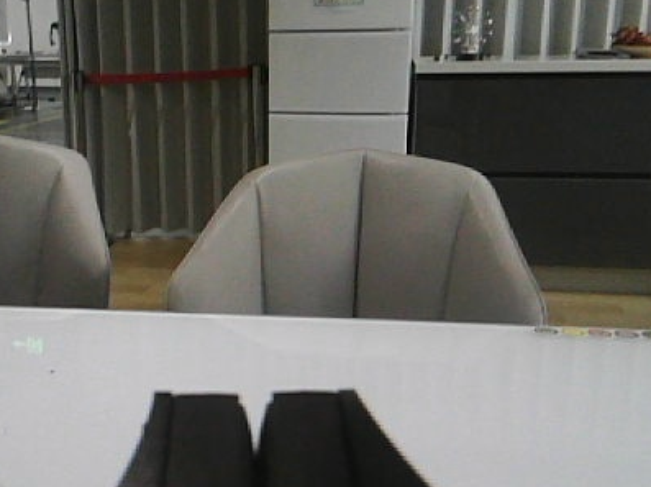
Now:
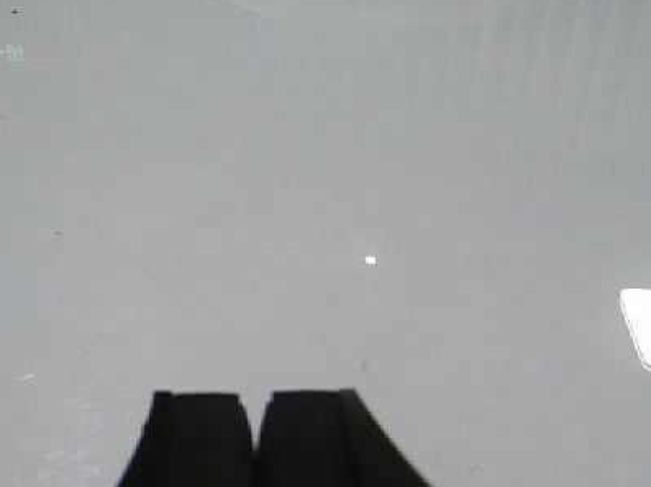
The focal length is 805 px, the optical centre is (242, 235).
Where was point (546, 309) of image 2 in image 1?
out of view
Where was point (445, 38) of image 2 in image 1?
[442, 403]
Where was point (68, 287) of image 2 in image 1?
out of view
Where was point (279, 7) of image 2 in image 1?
[290, 366]
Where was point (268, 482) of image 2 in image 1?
on the gripper
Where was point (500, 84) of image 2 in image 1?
[496, 457]
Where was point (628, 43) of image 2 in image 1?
[612, 412]
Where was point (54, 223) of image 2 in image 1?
out of view
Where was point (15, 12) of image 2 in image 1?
[51, 371]
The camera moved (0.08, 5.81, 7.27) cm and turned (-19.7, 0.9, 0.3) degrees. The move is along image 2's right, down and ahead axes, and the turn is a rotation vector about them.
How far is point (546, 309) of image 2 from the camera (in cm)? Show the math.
Same point in image 1: out of view, so can't triangulate
Depth by eye ~ 38.0 cm
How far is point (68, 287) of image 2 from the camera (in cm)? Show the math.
Same point in image 1: out of view, so can't triangulate
Depth by eye ~ 39.5 cm
